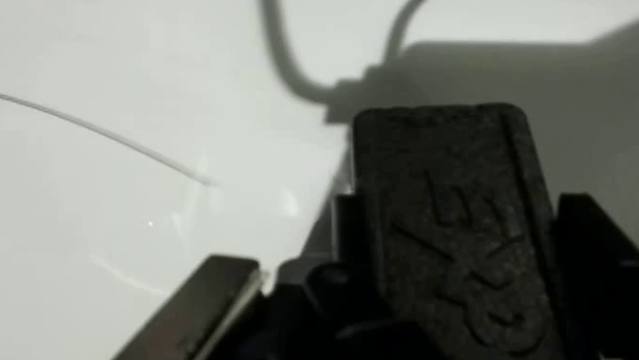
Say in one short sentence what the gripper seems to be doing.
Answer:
The gripper seems to be positioned over a shiny white surface, with no clear object in its grasp.
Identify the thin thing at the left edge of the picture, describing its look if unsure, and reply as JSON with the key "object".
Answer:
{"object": "thin, curved grey line on a white surface"}
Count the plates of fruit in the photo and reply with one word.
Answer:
Zero
Find the distance between the spot at (x=445, y=153) and the camera.
Answer:
0.168 m
Given the surface at (x=423, y=164) and the surface at (x=447, y=331), return the one farther from the camera.
Answer:
The surface at (x=423, y=164)
